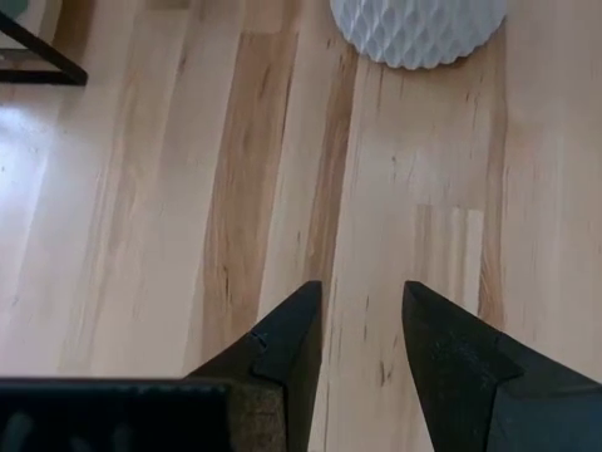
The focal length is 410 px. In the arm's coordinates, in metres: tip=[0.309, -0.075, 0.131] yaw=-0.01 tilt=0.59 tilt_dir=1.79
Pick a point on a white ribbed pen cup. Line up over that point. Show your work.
White ribbed pen cup: pixel (413, 33)
Where the gripper would land: (384, 313)
Offset right in the picture ≈ 0.022 m
Offset up in the picture ≈ 0.152 m
Picture right, in the arm's axes = (cos(yaw), sin(yaw)) = (cos(-0.01), sin(-0.01)) = (1.000, -0.010)
Picture up, in the arm's axes = (-sin(yaw), cos(yaw)) = (0.010, 1.000)
Move = offset right · picture right + offset up · picture up = 0.022 · (1.000, -0.010) + 0.152 · (0.010, 1.000) = (0.024, 0.152) m
Goal = tip + move = (0.309, -0.075) + (0.024, 0.152) = (0.333, 0.077) m
Distance to move = √(0.024² + 0.152²) = 0.154 m
Already lined up (within 0.02 m)? 0.154 ≥ 0.02, so no
